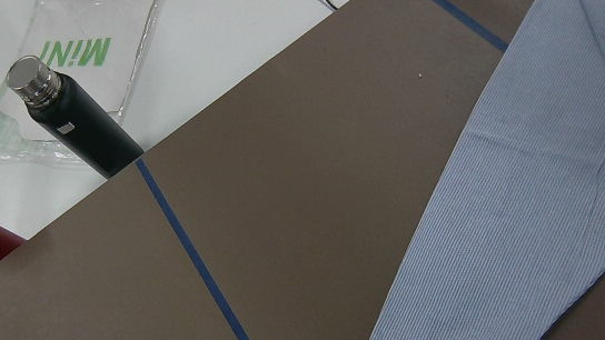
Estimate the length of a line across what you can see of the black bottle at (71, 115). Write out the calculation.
Physical size ≈ 6.7 cm
Opposite edges: (52, 134), (90, 97)
Size in pixels = √((90 − 52)² + (134 − 97)²) = 53 px
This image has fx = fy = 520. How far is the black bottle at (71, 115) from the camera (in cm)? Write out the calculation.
Depth = focal length × physical size ÷ size in pixels = 520 × 6.7 ÷ 53 = 65.7 cm
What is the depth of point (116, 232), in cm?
62.4
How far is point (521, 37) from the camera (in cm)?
54.7
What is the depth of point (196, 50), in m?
0.836
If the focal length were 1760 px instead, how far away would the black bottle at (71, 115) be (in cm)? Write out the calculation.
Depth = focal length × physical size ÷ size in pixels = 1760 × 6.7 ÷ 53 = 222.5 cm
